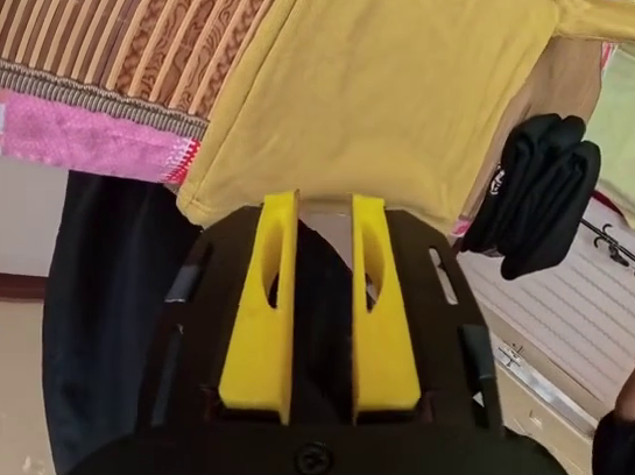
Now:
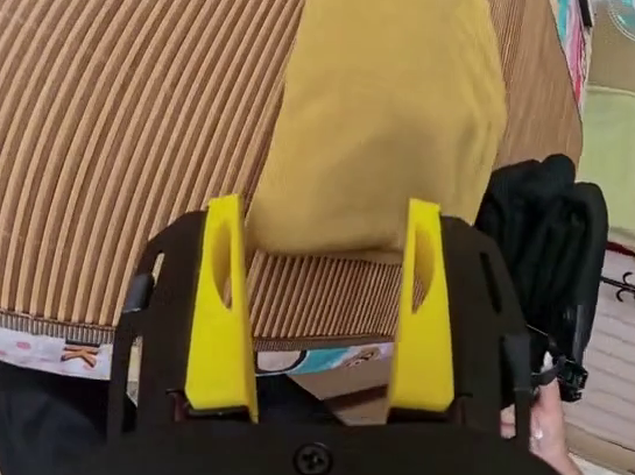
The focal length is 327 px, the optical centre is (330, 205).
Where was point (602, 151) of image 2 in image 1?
[612, 111]
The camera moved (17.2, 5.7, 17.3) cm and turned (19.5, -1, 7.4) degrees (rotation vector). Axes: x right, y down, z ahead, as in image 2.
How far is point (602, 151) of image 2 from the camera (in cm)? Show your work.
Match in image 1: (612, 111)
Lens distortion: too large to triangulate
Depth by eye ≈ 164.4 cm
